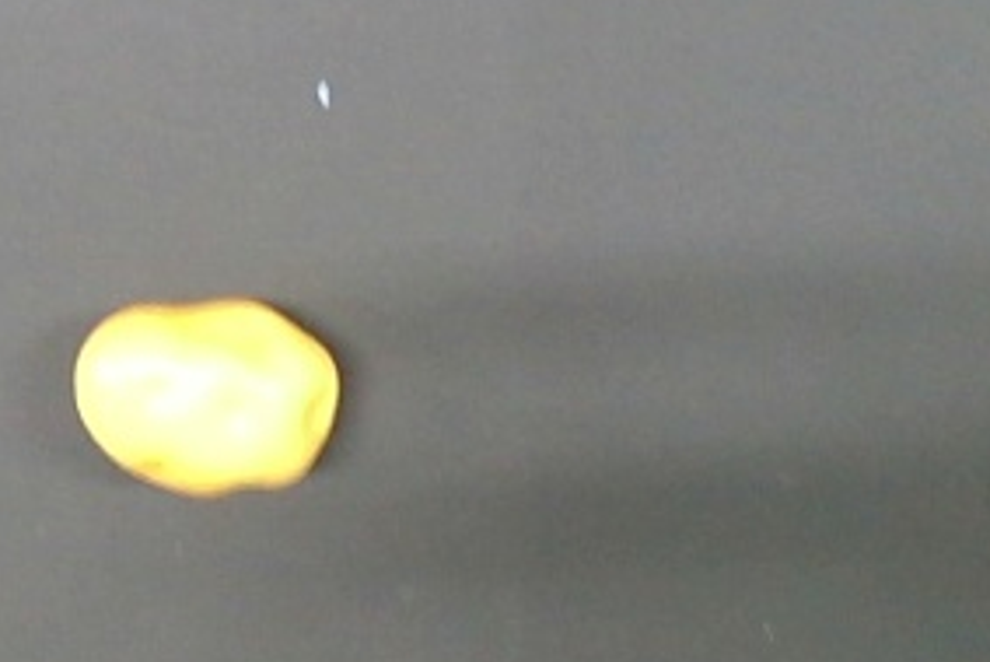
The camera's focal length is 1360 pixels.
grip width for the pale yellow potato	0.091m
